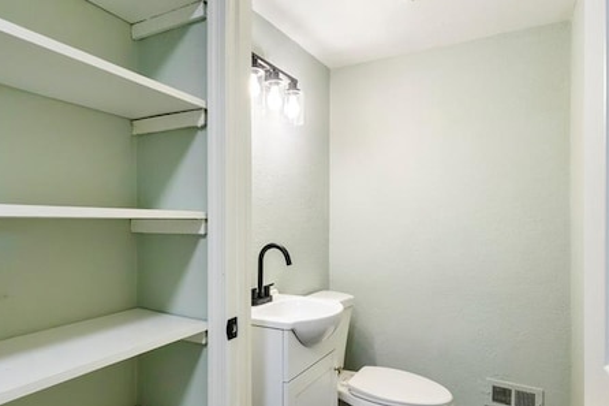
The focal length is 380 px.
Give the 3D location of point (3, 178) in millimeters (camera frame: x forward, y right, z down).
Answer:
(842, -708, -57)

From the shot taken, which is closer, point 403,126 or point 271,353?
point 271,353

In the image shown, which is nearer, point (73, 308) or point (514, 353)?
point (73, 308)

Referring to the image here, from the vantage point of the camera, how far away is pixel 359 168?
246cm

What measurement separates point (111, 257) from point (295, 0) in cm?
139

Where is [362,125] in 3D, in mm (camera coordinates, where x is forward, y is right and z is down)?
(2478, 344, -471)

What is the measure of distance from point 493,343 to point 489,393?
270 mm

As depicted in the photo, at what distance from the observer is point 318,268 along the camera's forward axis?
2.35 meters

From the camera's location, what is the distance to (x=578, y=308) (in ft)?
5.81

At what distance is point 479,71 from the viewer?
2242 mm

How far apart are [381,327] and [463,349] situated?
17.7 inches

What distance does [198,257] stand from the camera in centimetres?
106

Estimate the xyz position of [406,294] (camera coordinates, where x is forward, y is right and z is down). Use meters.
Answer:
(2.29, 0.59, 0.55)

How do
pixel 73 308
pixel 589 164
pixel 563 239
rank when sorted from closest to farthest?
1. pixel 589 164
2. pixel 73 308
3. pixel 563 239

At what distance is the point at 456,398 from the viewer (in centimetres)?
215

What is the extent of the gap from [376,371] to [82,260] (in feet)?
5.26

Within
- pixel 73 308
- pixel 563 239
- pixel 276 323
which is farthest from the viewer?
pixel 563 239

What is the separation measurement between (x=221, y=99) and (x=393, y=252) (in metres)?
1.61

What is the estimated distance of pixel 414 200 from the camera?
2317 millimetres

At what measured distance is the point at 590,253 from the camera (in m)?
0.75

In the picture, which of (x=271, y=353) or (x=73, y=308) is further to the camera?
(x=271, y=353)

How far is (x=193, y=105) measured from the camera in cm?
103

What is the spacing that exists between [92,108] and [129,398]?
0.88 meters
